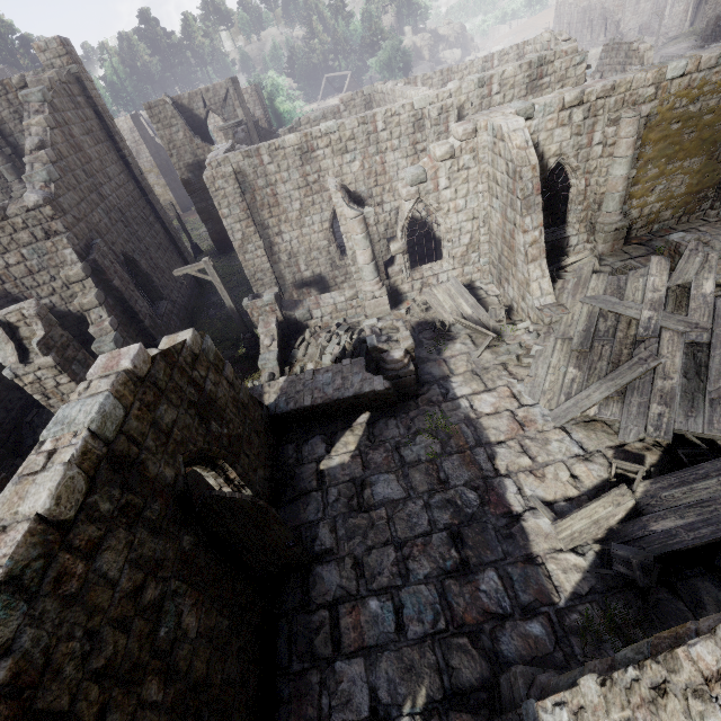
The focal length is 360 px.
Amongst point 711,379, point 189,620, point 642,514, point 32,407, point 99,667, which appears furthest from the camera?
point 32,407

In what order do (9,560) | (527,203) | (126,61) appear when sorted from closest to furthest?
1. (9,560)
2. (527,203)
3. (126,61)

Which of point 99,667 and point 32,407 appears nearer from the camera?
point 99,667

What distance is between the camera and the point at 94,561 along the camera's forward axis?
4160mm

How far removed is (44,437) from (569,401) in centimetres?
1111

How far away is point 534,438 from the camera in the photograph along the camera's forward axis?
9.61 m

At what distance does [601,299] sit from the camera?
1109 centimetres

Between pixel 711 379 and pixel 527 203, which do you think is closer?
pixel 711 379

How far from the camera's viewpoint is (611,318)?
421 inches

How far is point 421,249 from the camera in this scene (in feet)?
62.0

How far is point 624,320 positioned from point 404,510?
830 cm

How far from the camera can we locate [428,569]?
7840 millimetres

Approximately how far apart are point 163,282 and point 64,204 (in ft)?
21.1

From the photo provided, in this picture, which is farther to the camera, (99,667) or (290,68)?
(290,68)

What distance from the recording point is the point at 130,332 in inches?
578

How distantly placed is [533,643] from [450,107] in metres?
17.7

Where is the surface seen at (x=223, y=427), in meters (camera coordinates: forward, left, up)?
(8.20, 3.11, -1.52)

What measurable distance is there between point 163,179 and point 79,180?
34.4 metres

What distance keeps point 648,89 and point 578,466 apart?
13.1 m

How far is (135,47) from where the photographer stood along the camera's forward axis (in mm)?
70250

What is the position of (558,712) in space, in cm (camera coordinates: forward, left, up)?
(471, -258, -460)

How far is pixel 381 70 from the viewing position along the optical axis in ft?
226

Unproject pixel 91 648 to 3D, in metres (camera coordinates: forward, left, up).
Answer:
(3.86, 2.88, -3.08)
